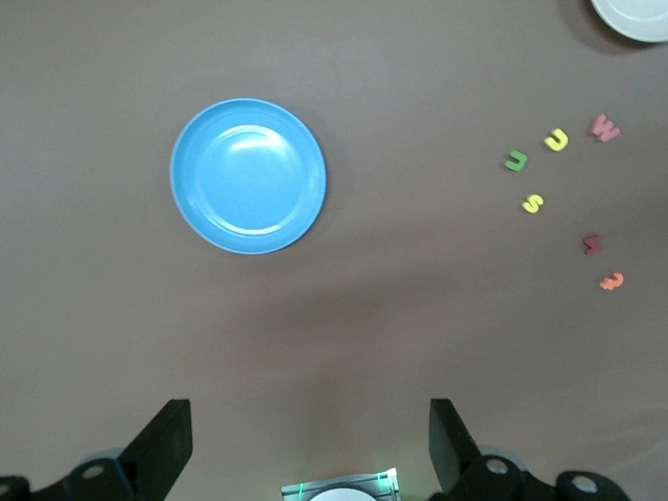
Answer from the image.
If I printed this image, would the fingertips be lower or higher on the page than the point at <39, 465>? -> The fingertips are higher in the image.
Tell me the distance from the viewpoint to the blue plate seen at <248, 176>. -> 53.5 centimeters, roughly.
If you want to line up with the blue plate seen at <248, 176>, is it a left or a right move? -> Left, judging by the image.
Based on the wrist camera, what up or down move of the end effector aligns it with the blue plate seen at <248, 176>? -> Offset is 13.3 centimeters up.
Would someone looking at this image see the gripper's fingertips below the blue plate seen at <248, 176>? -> Yes.
